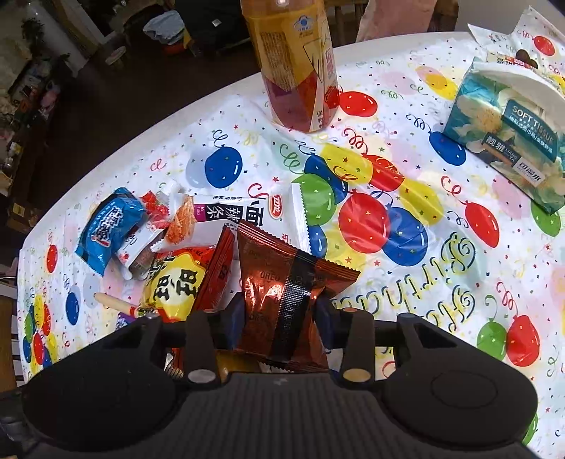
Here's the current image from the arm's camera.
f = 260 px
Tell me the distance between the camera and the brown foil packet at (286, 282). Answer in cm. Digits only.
14.2
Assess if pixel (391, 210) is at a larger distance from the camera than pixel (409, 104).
no
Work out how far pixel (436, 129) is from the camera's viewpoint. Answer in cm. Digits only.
23.0
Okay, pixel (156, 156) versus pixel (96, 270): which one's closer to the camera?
pixel (96, 270)
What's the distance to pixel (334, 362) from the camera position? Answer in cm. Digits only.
16.7
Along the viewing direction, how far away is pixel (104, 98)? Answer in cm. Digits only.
181.2
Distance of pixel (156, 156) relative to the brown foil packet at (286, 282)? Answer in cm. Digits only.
26.2
